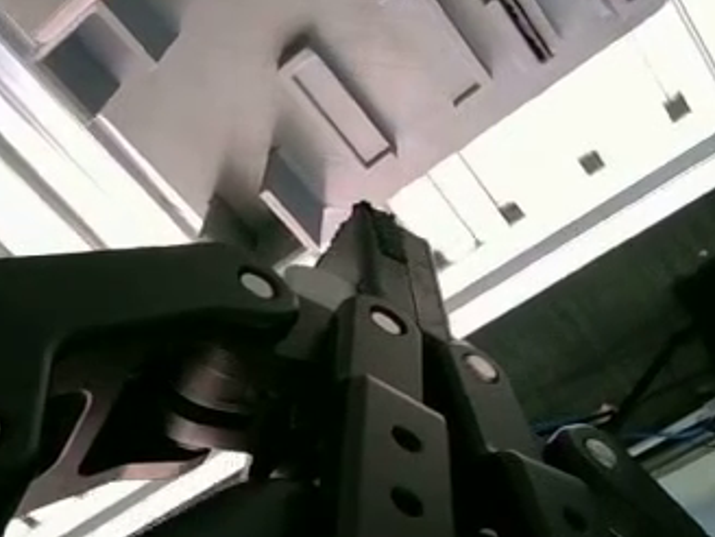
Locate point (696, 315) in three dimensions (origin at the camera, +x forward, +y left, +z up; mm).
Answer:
(1313, -506, -71)

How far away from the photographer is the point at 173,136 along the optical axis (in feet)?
1.19

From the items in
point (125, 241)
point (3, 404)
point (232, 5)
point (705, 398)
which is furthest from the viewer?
point (705, 398)

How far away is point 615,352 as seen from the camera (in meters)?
1.42

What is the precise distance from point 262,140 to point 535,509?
0.29 meters

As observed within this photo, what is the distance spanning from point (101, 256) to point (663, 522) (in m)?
0.08

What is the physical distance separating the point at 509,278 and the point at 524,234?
2.2 cm

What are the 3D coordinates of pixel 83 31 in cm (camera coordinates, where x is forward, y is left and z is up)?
(33.7, 10.7, 9.2)

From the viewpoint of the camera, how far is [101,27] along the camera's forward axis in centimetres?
33.8

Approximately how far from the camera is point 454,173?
0.38m

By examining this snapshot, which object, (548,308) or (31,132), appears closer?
(31,132)

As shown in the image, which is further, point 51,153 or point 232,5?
point 51,153

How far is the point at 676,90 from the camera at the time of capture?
0.36 metres

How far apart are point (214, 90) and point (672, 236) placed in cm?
109.5

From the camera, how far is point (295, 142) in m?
0.36

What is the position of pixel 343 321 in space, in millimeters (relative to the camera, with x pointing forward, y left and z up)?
(121, 2, -8)

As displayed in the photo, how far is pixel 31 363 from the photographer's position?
0.09m

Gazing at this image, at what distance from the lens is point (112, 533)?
0.48 m

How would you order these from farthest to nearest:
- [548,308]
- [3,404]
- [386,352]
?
1. [548,308]
2. [386,352]
3. [3,404]

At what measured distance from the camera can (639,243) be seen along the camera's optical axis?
132.1 cm

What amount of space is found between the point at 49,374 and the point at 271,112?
280 millimetres

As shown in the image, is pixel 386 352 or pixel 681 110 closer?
pixel 386 352

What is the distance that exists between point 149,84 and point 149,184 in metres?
0.05
